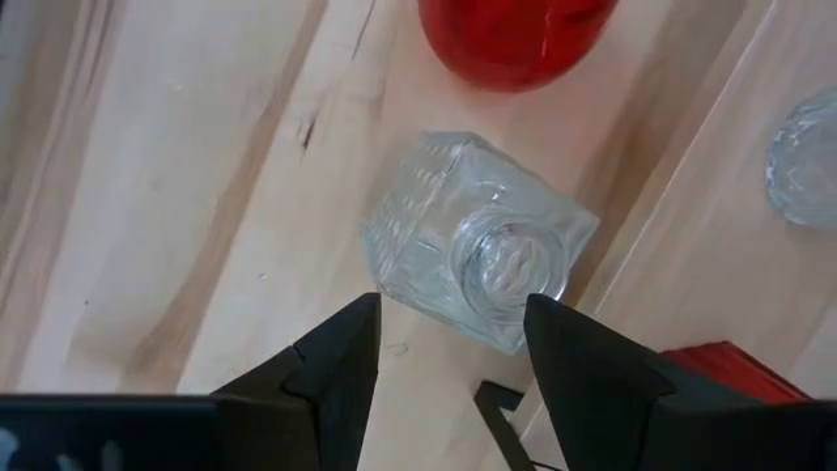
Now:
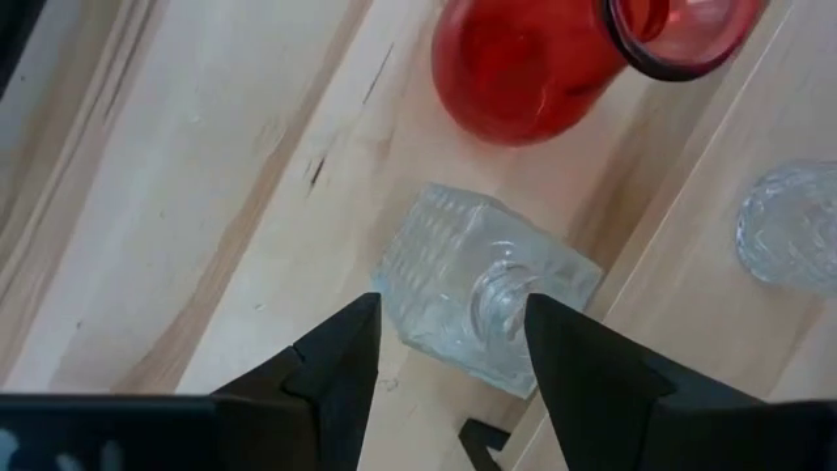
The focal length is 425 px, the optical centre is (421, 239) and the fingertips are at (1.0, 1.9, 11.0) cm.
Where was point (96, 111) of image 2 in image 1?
[78, 84]
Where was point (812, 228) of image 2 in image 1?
out of view
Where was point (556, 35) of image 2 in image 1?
out of view
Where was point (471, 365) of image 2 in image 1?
[459, 320]
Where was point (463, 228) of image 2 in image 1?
[444, 169]
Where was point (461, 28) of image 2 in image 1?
out of view
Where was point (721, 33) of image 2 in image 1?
out of view
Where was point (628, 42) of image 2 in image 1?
out of view
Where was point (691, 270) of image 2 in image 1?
[714, 216]
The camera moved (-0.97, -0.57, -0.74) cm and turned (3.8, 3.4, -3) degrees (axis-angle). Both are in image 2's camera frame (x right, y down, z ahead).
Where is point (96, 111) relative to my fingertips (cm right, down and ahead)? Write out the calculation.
Match in image 1: (78, 84)
Lens distortion: small
Corrected for the turn = (78, 84) rotated by (-3.8, -3.4, 3) degrees = (51, 90)
Parallax in x = 51 - 96 = -45 px
Pixels from centre = 51 - 421 = -370 px
Depth = (focal length × move right - pixels from centre × move ahead) / parallax = (425 × (-0.97) - (-370) × (-0.74)) / (-45) = (-412.25 - 273.8) / (-45) = -686.05 / (-45) = 15.2 cm
Right of the camera ≈ -11.8 cm
Down from the camera ≈ -4.6 cm
Offset = (right, down, depth) - fingertips = (-11.8, -4.6, 15.2) - (1.0, 1.9, 11.0) = (-12.8, -6.5, 4.2) cm
Would closing now pinch that exact spot? no
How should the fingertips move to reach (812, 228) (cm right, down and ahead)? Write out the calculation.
Match in image 1: out of view, so can't triangulate
Estimated depth ≈ 16.1 cm
Right of the camera ≈ 15.1 cm
Down from the camera ≈ -0.4 cm
Offset = (right, down, depth) - fingertips = (15.1, -0.4, 16.1) - (1.0, 1.9, 11.0) = (14.1, -2.3, 5.1) cm
Would closing now pinch that exact spot? no
